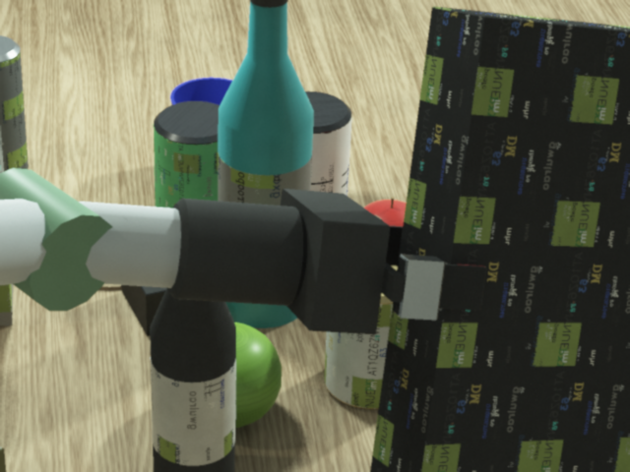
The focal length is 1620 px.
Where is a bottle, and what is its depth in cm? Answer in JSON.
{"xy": [193, 385], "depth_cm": 111.1}
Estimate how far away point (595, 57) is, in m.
0.859
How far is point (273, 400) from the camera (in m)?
1.230
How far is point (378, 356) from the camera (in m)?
1.239
